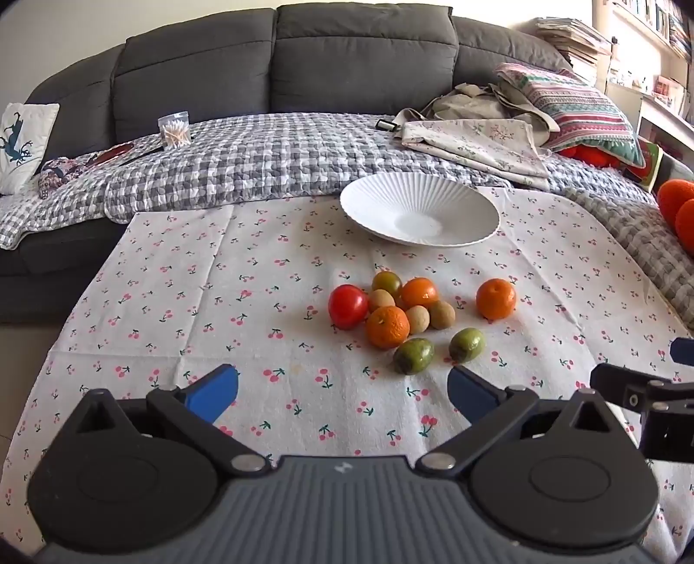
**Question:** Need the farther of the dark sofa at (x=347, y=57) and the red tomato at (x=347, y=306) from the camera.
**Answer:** the dark sofa

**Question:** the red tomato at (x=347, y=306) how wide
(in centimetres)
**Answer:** 4 cm

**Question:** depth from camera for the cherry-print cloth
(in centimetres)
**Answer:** 32 cm

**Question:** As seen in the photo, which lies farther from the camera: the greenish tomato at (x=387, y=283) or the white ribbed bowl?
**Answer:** the white ribbed bowl

